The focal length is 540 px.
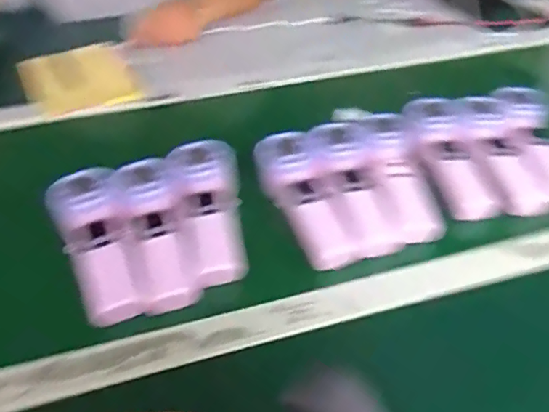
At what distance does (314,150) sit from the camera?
0.575 meters

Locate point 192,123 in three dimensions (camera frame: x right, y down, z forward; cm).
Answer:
(-11.3, -11.5, 79.3)

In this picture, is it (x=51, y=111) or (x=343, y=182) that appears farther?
(x=51, y=111)

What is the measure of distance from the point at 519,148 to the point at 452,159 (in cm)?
8.2

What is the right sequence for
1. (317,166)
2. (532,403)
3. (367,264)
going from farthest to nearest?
(317,166) > (367,264) > (532,403)

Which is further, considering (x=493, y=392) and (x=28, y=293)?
(x=28, y=293)

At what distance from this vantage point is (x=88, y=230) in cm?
53.0

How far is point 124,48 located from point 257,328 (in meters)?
0.573

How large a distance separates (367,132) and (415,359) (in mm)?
261

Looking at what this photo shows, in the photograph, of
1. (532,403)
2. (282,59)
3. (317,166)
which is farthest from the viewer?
(282,59)

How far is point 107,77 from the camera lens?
0.816 m

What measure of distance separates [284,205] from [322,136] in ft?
0.288

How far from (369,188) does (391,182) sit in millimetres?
25

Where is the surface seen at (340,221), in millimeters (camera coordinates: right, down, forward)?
(68, 16, 529)

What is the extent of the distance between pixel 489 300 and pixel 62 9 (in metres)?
0.964

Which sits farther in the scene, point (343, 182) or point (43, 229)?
point (43, 229)

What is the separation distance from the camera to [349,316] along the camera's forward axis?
0.460 metres

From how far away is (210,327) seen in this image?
1.511 feet

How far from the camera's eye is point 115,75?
2.719 ft

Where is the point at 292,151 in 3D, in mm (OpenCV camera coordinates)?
(21, -56, 571)

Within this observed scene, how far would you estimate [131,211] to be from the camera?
542 mm

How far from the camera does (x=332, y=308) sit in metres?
0.465

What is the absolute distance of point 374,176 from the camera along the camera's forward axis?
22.50 inches
